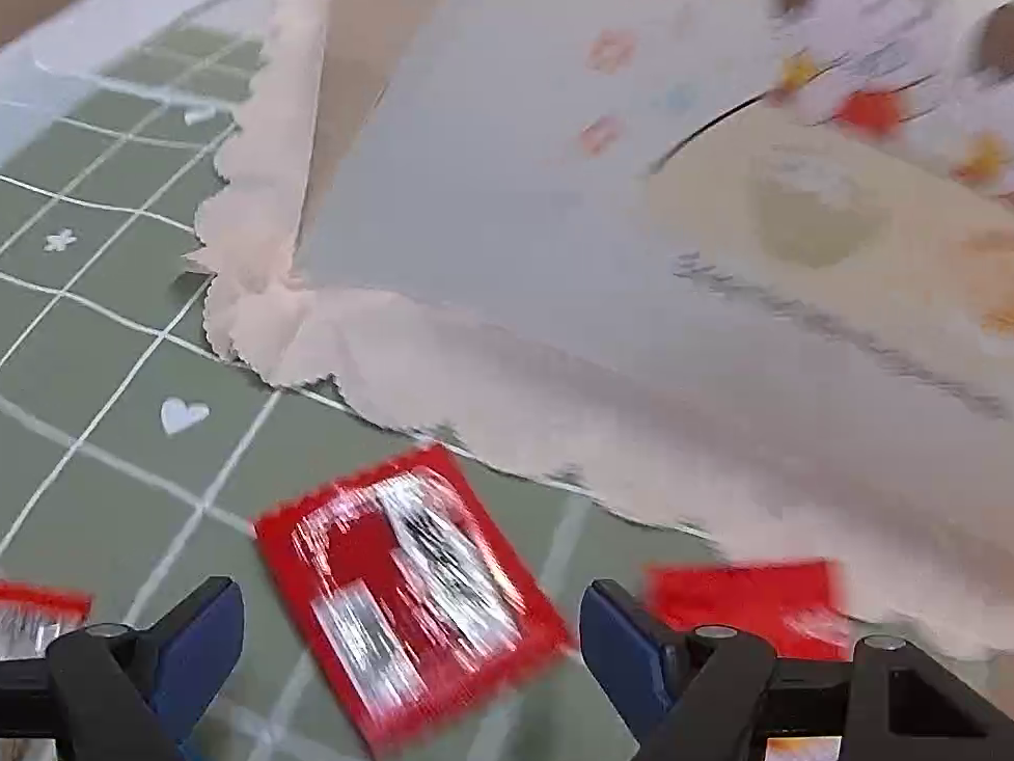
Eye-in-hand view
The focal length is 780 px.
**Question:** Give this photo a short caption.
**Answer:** Gripper over shiny red packets

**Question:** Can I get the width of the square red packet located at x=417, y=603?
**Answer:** 5.6 centimeters.

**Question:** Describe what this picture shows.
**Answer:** Two dark gripper fingers are held above shiny red packets on a green cloth with white grid lines, next to a pale printed fabric with a ruffled pink edge.

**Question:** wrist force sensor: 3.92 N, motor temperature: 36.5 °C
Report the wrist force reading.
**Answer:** 3.92 N

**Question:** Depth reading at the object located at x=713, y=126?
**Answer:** 19.0 centimeters.

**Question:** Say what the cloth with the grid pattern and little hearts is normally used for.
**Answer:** Covering a surface, such as a table

